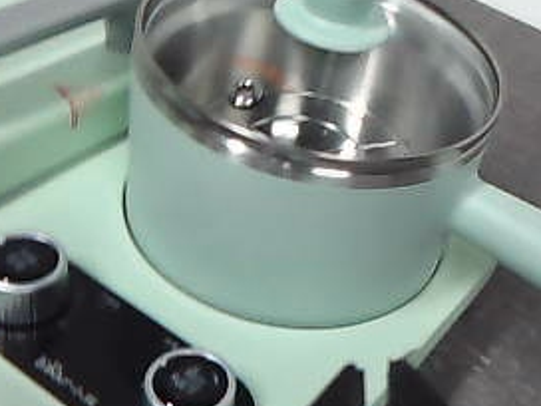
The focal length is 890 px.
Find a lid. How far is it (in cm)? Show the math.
Location: (319, 72)
Opposite edges: (137, 35), (498, 88)
Apparent span = √((498 − 137)² + (88 − 35)²) = 365 px
True span ≈ 15.3 cm
Distance = focal length × true span ÷ apparent span = 890 × 15.3 ÷ 365 = 37.3 cm
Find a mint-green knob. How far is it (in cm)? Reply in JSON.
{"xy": [331, 12], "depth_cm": 36.2}
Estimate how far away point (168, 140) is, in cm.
34.0
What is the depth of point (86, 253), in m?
0.38
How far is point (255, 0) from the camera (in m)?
0.41
